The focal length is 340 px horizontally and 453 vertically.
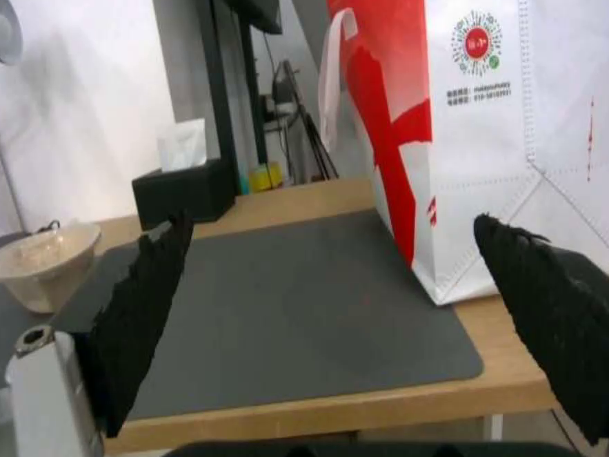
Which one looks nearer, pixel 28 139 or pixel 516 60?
pixel 516 60

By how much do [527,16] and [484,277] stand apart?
0.191 m

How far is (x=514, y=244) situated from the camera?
0.333 feet

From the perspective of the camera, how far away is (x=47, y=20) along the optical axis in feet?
2.866

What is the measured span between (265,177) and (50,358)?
43.72 inches

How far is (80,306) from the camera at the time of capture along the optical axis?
79mm

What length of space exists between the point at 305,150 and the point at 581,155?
302.6cm

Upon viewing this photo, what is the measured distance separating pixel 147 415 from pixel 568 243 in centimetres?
43.8

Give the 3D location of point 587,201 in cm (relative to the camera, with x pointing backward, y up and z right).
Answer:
(-33.0, 2.0, 28.3)

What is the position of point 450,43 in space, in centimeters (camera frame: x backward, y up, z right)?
(-31.1, 13.1, 13.7)

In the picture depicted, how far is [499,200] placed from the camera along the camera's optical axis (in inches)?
13.05

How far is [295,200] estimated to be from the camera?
2.619 ft

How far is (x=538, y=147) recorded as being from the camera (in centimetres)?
31.9

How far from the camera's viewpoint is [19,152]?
0.962 m

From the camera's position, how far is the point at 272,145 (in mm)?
2041

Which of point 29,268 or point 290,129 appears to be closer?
point 29,268

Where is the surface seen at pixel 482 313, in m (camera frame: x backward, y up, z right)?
(-0.352, -0.067, 0.188)

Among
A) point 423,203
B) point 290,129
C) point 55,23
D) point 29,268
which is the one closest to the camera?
point 423,203

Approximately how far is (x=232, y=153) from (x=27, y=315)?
0.619 meters

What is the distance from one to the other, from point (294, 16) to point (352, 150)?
104.8 cm

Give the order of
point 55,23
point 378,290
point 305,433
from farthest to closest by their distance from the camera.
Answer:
point 55,23 > point 378,290 > point 305,433

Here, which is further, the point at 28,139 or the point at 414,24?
the point at 28,139

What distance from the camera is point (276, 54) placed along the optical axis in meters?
2.915
